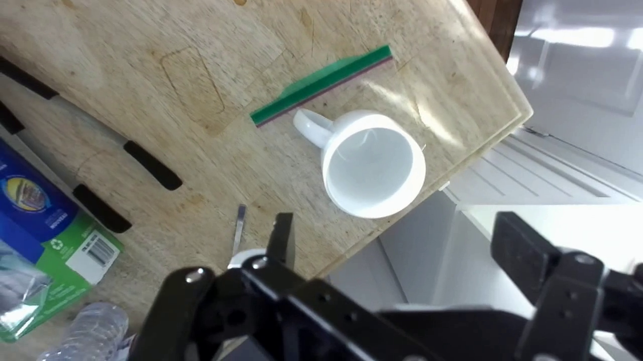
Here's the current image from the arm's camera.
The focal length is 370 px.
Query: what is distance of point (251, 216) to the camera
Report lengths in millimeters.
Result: 461 millimeters
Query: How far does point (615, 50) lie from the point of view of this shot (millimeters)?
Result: 907 millimeters
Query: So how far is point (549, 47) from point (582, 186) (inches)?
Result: 23.9 inches
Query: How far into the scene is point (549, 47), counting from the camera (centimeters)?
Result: 113.2 centimeters
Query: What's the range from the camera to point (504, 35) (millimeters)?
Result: 1312 millimeters
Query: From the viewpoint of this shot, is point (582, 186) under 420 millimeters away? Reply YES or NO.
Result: NO
